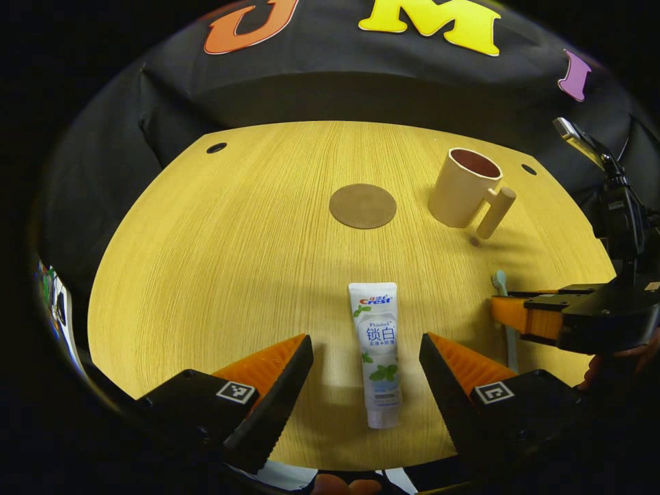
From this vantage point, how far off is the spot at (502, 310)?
The spot at (502, 310) sits about 14.1 cm away.
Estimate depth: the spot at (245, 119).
It's roughly 44.0 cm from the lens.
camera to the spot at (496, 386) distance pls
I'd say 5.2 cm.
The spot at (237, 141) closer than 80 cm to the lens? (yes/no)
yes
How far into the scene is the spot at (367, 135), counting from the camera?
Around 39.2 cm.
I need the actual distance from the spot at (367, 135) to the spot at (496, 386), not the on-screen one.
Best guess: 47.5 cm.
